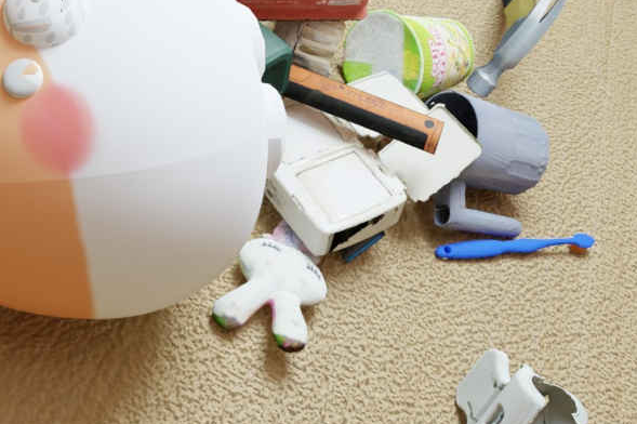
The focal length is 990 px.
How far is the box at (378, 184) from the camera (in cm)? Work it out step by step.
Endpoints: (292, 231), (449, 114)
True span ≈ 16.8 cm
Apparent span = √((449 - 292)² + (231 - 114)²) = 196 px
Distance from the camera = focal length · true span / apparent span = 990 · 16.8 / 196 = 84.9 cm
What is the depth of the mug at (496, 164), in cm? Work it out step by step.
Endpoints: (487, 101), (487, 235)
True span ≈ 12.4 cm
Apparent span = 235 - 101 = 134 px
Distance from the camera = focal length · true span / apparent span = 990 · 12.4 / 134 = 91.6 cm
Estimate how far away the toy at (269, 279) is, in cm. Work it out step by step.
Endpoints: (281, 221), (237, 328)
True span ≈ 9.0 cm
Apparent span = √((281 - 237)² + (328 - 221)²) = 116 px
Distance from the camera = focal length · true span / apparent span = 990 · 9.0 / 116 = 76.8 cm
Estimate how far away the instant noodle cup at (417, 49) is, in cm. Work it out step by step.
Endpoints: (344, 46), (474, 64)
True span ≈ 12.9 cm
Apparent span = √((474 - 344)² + (64 - 46)²) = 131 px
Distance from the camera = focal length · true span / apparent span = 990 · 12.9 / 131 = 97.5 cm
